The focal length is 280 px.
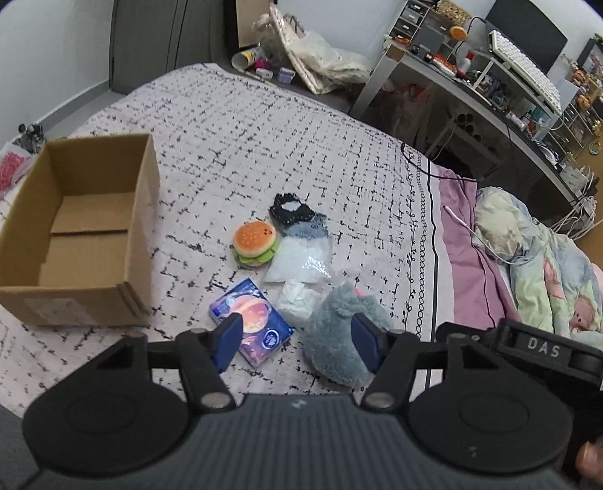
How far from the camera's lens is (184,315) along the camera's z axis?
0.268 m

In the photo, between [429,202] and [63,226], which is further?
[429,202]

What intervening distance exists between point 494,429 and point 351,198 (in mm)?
433

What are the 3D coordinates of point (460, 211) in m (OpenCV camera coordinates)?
(0.380, -0.093, 0.572)

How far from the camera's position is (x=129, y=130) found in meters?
0.399

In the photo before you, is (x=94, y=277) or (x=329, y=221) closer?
(x=94, y=277)

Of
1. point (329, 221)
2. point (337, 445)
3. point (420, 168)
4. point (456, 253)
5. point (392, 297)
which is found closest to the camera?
point (337, 445)

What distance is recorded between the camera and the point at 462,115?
81.2 cm

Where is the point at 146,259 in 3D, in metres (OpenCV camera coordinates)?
(-0.149, 0.008, 0.246)

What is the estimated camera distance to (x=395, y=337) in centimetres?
9.8

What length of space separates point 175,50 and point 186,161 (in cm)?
114.5

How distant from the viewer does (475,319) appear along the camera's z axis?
386mm

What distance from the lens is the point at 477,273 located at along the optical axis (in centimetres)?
45.3

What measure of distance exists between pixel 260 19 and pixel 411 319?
97.4cm

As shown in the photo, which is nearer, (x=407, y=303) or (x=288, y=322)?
(x=288, y=322)

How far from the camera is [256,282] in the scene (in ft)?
1.022

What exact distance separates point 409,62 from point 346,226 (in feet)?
1.595

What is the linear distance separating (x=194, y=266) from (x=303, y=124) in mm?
401

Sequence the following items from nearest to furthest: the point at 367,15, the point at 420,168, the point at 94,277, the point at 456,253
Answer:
the point at 94,277, the point at 456,253, the point at 420,168, the point at 367,15

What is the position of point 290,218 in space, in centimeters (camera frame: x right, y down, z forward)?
(-1.0, -4.2, 35.7)

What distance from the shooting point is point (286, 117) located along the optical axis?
557 millimetres

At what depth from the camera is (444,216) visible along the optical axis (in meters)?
0.552

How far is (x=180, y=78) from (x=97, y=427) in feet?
2.367
